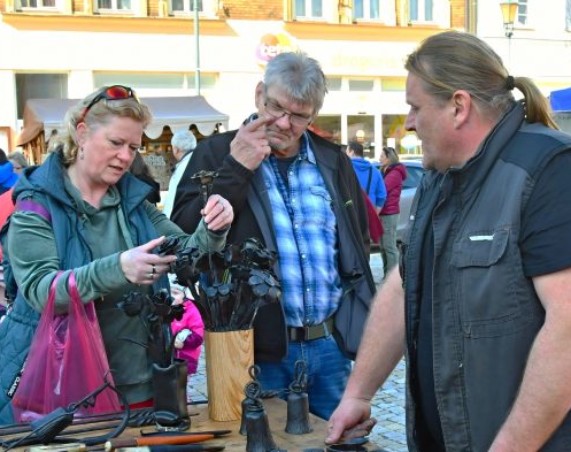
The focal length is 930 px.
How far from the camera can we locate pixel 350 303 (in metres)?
3.11

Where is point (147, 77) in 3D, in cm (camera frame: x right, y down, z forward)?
(-292, -314, 1989)

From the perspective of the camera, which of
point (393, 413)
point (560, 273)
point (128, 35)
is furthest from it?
point (128, 35)

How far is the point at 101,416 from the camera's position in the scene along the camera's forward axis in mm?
2600

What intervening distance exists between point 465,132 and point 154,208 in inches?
49.7

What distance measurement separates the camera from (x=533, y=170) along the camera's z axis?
1901 mm

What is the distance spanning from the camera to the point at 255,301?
250 centimetres

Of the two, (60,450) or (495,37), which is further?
(495,37)

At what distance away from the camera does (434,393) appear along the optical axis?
6.97 feet

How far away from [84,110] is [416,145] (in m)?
19.3

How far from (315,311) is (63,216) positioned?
865 mm

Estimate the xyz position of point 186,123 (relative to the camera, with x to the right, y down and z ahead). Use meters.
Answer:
(-1.66, -1.71, 15.69)

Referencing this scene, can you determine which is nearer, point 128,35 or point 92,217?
point 92,217

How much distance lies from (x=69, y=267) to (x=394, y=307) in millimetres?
946

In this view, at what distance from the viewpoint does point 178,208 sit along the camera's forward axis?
321 cm

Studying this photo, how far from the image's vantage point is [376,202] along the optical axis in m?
9.18

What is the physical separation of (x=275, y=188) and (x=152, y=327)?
0.76 metres

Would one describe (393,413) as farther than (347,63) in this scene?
No

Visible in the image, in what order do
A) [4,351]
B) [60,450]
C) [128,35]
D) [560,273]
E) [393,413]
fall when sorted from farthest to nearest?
[128,35] → [393,413] → [4,351] → [60,450] → [560,273]

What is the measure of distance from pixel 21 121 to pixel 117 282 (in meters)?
17.1

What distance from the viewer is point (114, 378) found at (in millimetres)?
2715

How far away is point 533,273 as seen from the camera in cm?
186

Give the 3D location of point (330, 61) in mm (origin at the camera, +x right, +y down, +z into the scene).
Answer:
(1028, -3759, 21467)
